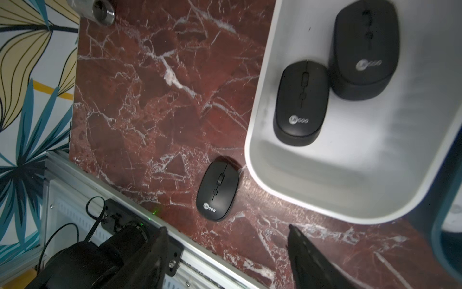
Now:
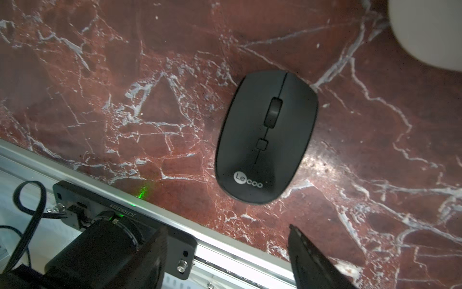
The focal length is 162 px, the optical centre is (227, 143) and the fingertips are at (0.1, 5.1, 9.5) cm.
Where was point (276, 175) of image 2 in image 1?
[221, 206]
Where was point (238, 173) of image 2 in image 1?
[205, 203]
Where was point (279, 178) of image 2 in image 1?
[223, 208]
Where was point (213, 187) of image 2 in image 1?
[196, 212]
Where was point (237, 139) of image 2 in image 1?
[206, 188]
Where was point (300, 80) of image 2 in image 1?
[234, 166]
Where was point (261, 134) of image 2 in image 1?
[215, 187]
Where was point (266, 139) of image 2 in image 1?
[217, 190]
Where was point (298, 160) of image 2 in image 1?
[231, 201]
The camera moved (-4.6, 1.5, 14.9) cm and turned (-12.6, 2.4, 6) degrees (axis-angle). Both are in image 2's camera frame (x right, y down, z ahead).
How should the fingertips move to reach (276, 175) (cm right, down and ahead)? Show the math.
Match in image 1: (221, 206)
Lens distortion: small
With the camera's turn undone = (221, 206) rotated by (12.6, -2.4, -6) degrees = (219, 168)
Disparity in x = 219 - 276 = -57 px
Pixels from centre = 219 - 227 = -8 px
Depth = (focal length * move right - pixels from centre * move ahead) / disparity = (162 * (-4.6) - (-8) * 14.9) / (-57) = (-745.2 - (-119.2)) / (-57) = -626 / (-57) = 11.0 cm
Right of the camera: about 3.3 cm
Down from the camera: about 2.0 cm
Offset = (right, down, depth) - fingertips = (3.3, 2.0, 11.0) - (0.1, 5.1, 9.5) = (3.2, -3.1, 1.5) cm
Would closing now pinch that exact spot? no
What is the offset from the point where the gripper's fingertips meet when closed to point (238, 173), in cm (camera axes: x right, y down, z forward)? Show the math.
Match in image 1: (205, 203)
Lens distortion: small
With the camera's turn undone = (205, 203) rotated by (12.6, -2.4, -6) degrees = (204, 167)
Disparity in x = 204 - 238 = -34 px
Pixels from centre = 204 - 227 = -23 px
Depth = (focal length * move right - pixels from centre * move ahead) / disparity = (162 * (-4.6) - (-23) * 14.9) / (-34) = (-745.2 - (-342.7)) / (-34) = -402.5 / (-34) = 11.8 cm
Right of the camera: about 0.8 cm
Down from the camera: about 2.0 cm
Offset = (right, down, depth) - fingertips = (0.8, 2.0, 11.8) - (0.1, 5.1, 9.5) = (0.7, -3.1, 2.3) cm
Would closing now pinch that exact spot? no
